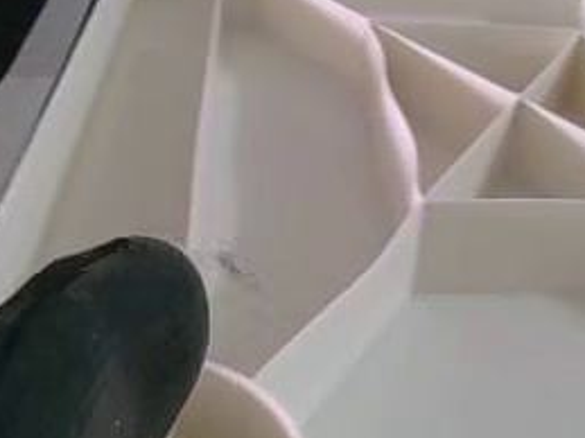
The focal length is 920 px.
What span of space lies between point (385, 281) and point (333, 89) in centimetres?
15.3

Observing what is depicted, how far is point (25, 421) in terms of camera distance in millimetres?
65

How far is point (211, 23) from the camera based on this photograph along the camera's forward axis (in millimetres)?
426

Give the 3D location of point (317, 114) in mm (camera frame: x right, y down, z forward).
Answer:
(10, -40, 352)

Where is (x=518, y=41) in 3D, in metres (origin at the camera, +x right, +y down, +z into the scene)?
(0.102, -0.080, 0.408)

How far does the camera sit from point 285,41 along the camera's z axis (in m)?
0.423

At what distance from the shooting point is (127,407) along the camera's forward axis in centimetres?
8.0

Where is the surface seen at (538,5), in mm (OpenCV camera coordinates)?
(136, -117, 497)

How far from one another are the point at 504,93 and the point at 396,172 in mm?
75

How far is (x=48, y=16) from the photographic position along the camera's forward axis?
0.454 meters

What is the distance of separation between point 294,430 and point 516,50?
0.276 meters

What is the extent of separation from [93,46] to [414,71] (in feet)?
0.438

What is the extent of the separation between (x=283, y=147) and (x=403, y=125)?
0.043 meters

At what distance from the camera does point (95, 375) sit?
2.92 inches

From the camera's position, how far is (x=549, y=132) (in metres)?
0.328

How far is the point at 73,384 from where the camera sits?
7.0 centimetres

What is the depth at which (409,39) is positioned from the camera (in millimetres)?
409
